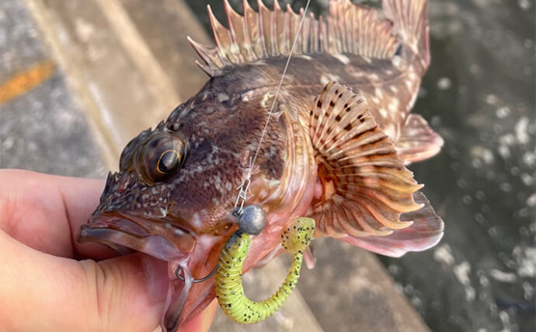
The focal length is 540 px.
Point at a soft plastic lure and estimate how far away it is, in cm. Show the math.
Location: (234, 270)
Opposite edges: (222, 309), (311, 218)
Size in pixels = √((311 - 222)² + (309 - 218)²) = 127 px
Real size ≈ 3.0 cm
Distance = focal length · real size / size in pixels = 540 · 3.0 / 127 = 12.8 cm
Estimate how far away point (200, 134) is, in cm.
13.7
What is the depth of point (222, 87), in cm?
14.6
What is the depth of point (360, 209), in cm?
14.5
